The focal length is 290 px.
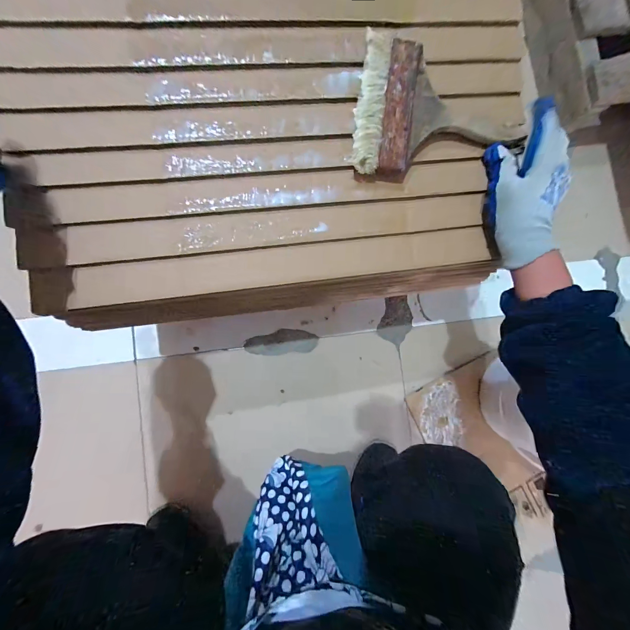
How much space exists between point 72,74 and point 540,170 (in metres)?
0.47

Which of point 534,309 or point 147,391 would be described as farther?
point 147,391

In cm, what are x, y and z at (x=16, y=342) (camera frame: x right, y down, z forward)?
(-24.5, 2.3, 23.9)

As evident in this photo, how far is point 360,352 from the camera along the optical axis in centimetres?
57.9

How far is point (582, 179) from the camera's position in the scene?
675mm

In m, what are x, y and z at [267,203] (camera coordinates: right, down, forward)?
(-0.052, -0.122, 0.319)

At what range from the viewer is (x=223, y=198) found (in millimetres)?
312

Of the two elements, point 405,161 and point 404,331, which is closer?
point 405,161

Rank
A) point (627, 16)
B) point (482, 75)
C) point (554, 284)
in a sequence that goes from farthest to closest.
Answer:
point (627, 16), point (482, 75), point (554, 284)

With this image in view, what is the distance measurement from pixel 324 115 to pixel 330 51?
0.195 feet

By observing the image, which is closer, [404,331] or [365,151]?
[365,151]

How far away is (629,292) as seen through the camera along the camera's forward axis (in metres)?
0.63

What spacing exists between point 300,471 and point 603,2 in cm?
95.4

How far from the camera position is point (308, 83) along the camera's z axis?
1.030 ft

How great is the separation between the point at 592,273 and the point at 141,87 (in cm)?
86.3

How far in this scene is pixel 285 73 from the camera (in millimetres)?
309

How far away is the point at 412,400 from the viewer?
22.56 inches

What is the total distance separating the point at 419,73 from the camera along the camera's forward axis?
1.012 feet

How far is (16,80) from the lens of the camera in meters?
0.27

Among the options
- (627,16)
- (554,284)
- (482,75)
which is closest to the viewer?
(554,284)

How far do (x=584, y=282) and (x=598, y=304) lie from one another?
0.49m

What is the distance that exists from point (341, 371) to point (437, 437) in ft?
0.74

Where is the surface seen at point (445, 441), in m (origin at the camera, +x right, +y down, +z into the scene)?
(0.255, 0.247, 0.570)
